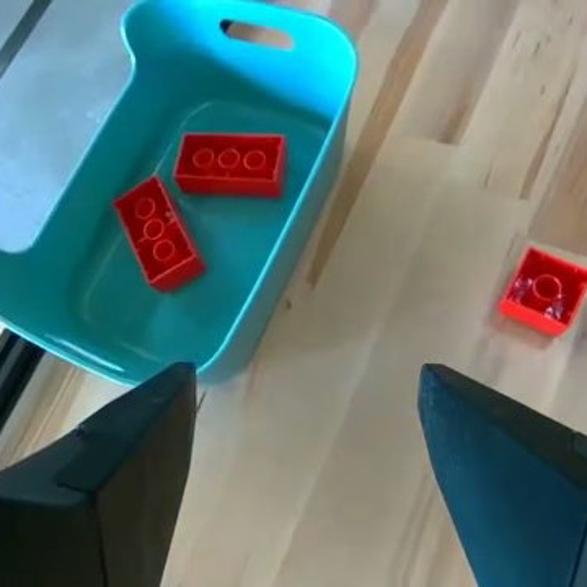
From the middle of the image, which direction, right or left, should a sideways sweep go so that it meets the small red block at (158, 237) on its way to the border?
Left.

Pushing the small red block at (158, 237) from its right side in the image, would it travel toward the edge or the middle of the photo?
The edge.

